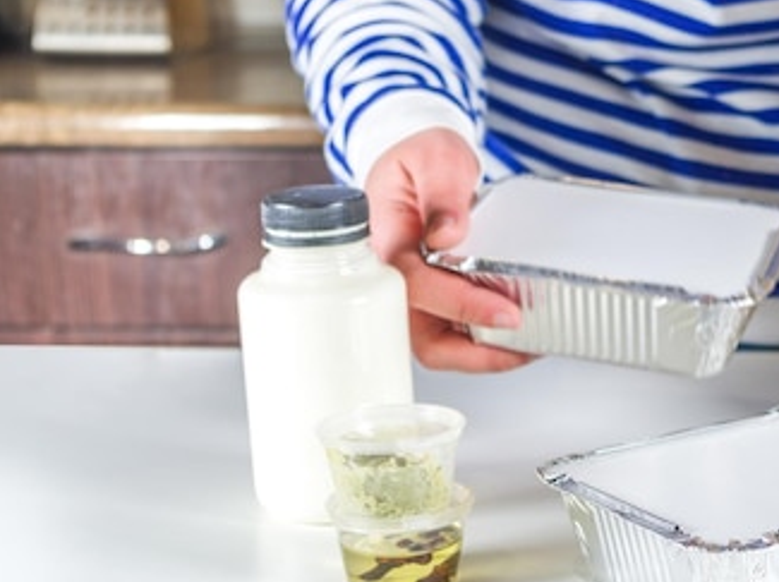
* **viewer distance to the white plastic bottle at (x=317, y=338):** 107.2 cm.
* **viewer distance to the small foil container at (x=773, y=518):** 100.1 cm.
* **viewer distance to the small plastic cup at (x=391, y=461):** 101.7 cm.
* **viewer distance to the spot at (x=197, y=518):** 109.6 cm.
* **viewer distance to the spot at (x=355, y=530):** 101.3 cm.
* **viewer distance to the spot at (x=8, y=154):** 196.3 cm.
